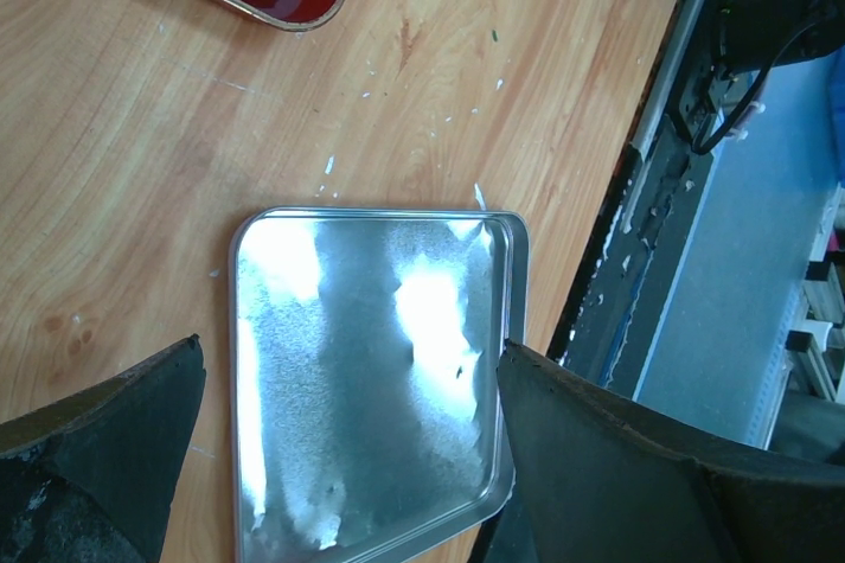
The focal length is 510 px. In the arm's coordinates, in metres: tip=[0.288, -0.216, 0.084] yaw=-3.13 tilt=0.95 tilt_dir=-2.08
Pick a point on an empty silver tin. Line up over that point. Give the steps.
Empty silver tin: at (365, 381)
Going straight down, the gripper lands at: (245, 314)
Gap right in the image: about 0.065 m
Gap up in the image: about -0.040 m
Image right, in the arm's axes = (cos(yaw), sin(yaw)) = (cos(-3.13), sin(-3.13)) = (-1.000, -0.012)
Image up, in the arm's axes = (-sin(yaw), cos(yaw)) = (0.012, -1.000)
Move = gap right * image right + gap up * image up = 0.065 * (-1.000, -0.012) + (-0.040) * (0.012, -1.000) = (-0.065, 0.039) m
Goal = tip + move = (0.288, -0.216) + (-0.065, 0.039) = (0.223, -0.177) m
Length of the move = sqrt((-0.065)^2 + 0.039^2) = 0.076 m
Lined up before moving (within 0.02 m)? 0.076 >= 0.02, so no
